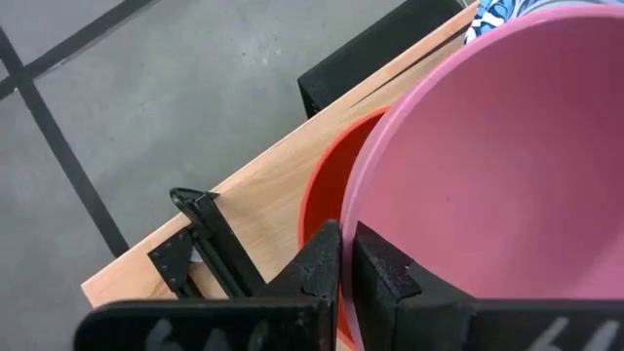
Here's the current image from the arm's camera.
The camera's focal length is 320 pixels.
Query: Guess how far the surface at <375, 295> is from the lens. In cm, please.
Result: 7.0 centimeters or so.
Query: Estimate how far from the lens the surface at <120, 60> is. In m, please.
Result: 1.380 meters or so.
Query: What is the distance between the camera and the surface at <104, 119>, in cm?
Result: Approximately 136.2 centimeters.
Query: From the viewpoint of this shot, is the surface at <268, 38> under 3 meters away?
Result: yes
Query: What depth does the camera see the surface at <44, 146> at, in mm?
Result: Roughly 1369 millimeters.
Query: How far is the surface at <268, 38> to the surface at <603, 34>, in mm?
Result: That's roughly 1396 millimeters.
